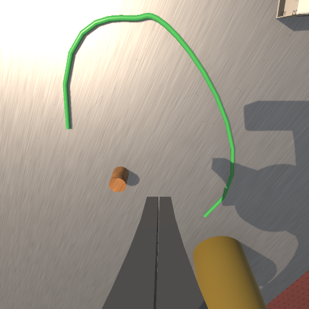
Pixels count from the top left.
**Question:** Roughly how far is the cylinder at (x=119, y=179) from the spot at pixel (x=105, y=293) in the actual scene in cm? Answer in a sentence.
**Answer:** The segment joining the cylinder at (x=119, y=179) and the spot at pixel (x=105, y=293) has a length of 24.0 cm.

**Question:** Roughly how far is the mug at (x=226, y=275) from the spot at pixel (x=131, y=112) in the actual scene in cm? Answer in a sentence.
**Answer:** The segment joining the mug at (x=226, y=275) and the spot at pixel (x=131, y=112) has a length of 20.9 cm.

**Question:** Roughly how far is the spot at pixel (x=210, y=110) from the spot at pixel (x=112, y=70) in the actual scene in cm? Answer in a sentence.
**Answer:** The segment joining the spot at pixel (x=210, y=110) and the spot at pixel (x=112, y=70) has a length of 10.0 cm.

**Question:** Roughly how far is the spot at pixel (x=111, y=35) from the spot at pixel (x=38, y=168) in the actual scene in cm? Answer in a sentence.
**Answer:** The segment joining the spot at pixel (x=111, y=35) and the spot at pixel (x=38, y=168) has a length of 16.1 cm.

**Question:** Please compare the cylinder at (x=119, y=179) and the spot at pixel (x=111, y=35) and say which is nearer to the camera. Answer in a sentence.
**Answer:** Between the cylinder at (x=119, y=179) and the spot at pixel (x=111, y=35), the one more in the foreground is the spot at pixel (x=111, y=35).

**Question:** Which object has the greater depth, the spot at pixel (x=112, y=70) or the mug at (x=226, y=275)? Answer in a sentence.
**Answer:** Between the spot at pixel (x=112, y=70) and the mug at (x=226, y=275), the one lying at greater depth is the mug at (x=226, y=275).

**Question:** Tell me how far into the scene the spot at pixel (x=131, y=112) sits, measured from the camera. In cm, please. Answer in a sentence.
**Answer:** The camera is separated from the spot at pixel (x=131, y=112) by 21.9 cm.

